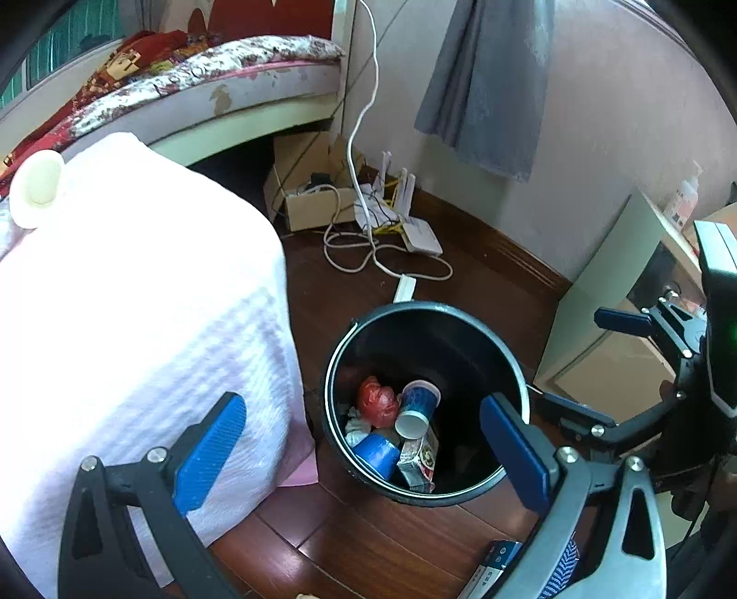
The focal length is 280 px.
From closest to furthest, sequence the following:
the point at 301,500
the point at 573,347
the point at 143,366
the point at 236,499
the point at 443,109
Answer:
the point at 143,366
the point at 236,499
the point at 301,500
the point at 573,347
the point at 443,109

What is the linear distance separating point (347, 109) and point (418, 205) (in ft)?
1.43

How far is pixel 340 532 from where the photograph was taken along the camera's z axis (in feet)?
1.23

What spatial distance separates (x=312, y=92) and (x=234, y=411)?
905 millimetres

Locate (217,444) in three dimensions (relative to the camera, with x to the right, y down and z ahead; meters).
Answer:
(-0.053, 0.048, 0.087)

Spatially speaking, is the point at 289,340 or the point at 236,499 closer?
the point at 289,340

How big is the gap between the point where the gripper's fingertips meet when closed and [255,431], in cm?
11.6

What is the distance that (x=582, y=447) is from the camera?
103 mm

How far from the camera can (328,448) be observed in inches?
18.10

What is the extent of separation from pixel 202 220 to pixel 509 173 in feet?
1.98

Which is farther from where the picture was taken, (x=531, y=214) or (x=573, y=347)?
(x=531, y=214)

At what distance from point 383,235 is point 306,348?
0.41 metres

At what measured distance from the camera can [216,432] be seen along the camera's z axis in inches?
3.40

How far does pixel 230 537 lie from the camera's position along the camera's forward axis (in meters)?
0.33

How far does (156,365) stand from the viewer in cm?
9.0

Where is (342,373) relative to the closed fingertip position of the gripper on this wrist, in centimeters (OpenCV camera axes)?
(-2.3, 3.8, 21.5)

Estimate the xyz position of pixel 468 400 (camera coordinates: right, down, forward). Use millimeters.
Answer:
(170, 136, 411)

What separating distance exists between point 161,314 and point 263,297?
0.05 m

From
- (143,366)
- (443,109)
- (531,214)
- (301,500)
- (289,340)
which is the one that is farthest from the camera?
(531,214)

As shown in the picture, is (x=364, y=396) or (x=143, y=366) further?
(x=364, y=396)

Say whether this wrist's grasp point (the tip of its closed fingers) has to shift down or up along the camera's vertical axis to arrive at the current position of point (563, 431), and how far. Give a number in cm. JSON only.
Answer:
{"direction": "down", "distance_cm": 2.9}

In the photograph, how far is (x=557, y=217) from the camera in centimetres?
62.0

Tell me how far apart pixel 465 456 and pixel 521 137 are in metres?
0.61

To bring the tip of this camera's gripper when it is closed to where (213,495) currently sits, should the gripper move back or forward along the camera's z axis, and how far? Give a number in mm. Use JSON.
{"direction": "forward", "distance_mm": 69}

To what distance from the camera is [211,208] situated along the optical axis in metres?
0.12

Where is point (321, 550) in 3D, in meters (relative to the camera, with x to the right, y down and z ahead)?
(-0.068, 0.397, 0.350)

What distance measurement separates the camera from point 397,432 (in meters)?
0.43
